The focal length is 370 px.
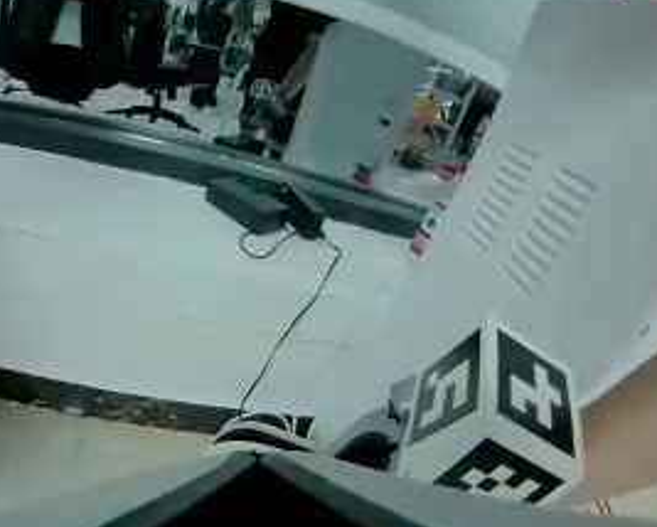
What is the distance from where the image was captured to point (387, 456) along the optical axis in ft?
0.774

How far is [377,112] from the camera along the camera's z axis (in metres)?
0.993

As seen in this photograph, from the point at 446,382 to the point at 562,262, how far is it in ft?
0.710

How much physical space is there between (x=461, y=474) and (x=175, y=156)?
69.4cm

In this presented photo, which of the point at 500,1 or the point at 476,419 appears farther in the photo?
the point at 500,1

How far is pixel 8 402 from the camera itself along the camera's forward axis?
0.512 metres

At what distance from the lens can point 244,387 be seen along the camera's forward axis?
611 mm

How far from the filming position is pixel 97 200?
510 mm

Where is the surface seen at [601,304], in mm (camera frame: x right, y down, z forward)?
(225, 31, 281)

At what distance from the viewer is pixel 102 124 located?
68.3 cm

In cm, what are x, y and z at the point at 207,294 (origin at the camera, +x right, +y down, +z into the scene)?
(-16.7, 4.3, 49.7)

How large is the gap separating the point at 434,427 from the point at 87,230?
0.478m

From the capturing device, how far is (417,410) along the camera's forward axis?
0.642ft

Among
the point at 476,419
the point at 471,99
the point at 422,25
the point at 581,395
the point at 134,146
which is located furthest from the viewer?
the point at 471,99

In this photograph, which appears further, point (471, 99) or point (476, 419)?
point (471, 99)

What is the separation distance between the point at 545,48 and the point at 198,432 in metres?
0.809

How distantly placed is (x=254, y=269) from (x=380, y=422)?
31.1 centimetres

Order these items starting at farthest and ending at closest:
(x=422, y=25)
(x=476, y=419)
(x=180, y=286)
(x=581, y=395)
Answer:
1. (x=422, y=25)
2. (x=180, y=286)
3. (x=581, y=395)
4. (x=476, y=419)

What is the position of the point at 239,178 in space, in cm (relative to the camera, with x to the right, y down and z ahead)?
(-17.4, -17.3, 72.0)

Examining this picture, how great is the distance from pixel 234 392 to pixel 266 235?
11.11 inches

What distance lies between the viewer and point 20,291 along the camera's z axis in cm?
42.0

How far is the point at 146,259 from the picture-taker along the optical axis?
1.471ft

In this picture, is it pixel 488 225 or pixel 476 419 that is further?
pixel 488 225
